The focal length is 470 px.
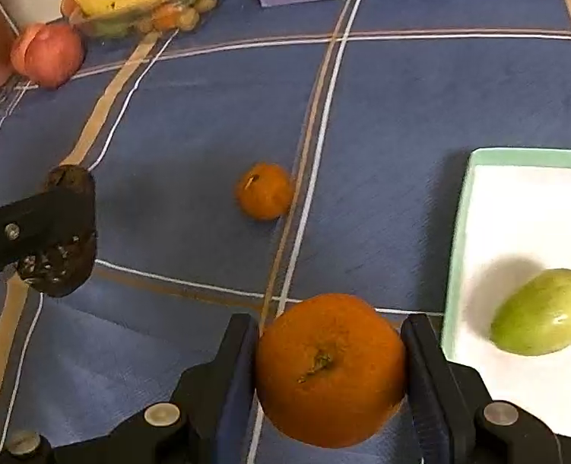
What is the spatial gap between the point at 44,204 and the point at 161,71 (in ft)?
1.036

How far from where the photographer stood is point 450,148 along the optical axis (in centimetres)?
27.6

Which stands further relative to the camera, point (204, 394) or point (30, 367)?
point (30, 367)

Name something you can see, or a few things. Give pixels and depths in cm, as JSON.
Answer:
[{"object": "small orange", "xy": [264, 189], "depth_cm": 28.1}]

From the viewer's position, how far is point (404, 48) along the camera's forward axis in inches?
13.15

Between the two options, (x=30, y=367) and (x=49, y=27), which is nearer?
(x=30, y=367)

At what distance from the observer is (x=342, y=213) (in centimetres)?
28.2

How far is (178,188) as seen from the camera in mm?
337

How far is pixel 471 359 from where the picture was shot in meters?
0.213

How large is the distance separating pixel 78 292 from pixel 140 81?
0.220 metres

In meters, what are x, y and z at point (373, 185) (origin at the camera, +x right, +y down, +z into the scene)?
(0.054, -0.028, 0.283)

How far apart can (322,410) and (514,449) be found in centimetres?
4.5

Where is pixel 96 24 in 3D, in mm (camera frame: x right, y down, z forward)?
(-220, -230, 461)

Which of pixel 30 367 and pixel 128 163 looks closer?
pixel 30 367

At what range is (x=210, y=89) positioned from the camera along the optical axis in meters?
0.383

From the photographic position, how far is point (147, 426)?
0.246 feet

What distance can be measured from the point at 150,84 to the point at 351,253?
0.274 m

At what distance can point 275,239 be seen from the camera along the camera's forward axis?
289mm
